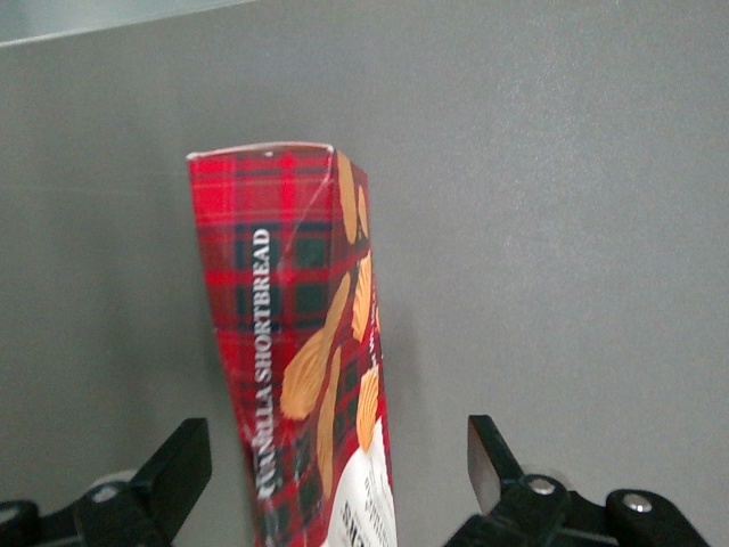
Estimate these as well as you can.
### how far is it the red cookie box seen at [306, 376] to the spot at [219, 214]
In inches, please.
2.0 inches

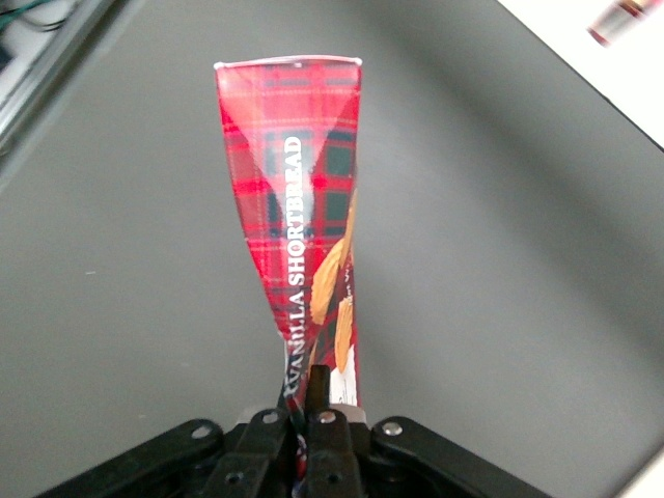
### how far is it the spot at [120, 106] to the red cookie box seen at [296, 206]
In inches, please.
22.9 inches

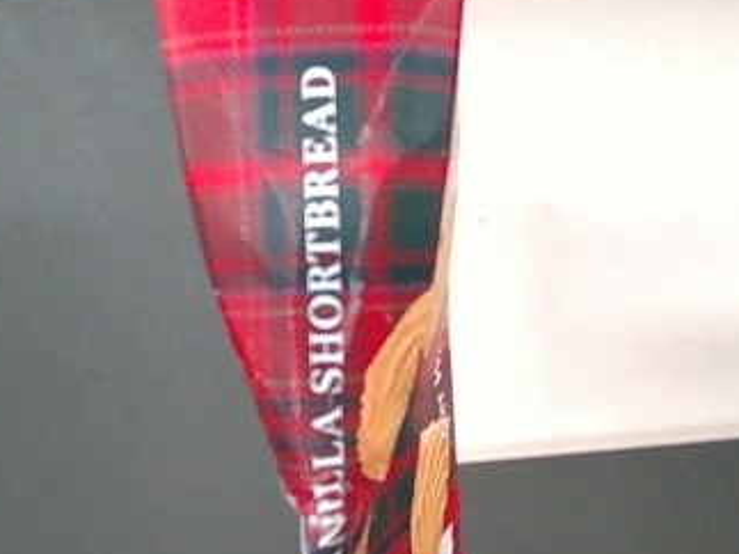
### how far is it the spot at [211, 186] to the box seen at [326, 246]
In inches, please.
0.7 inches

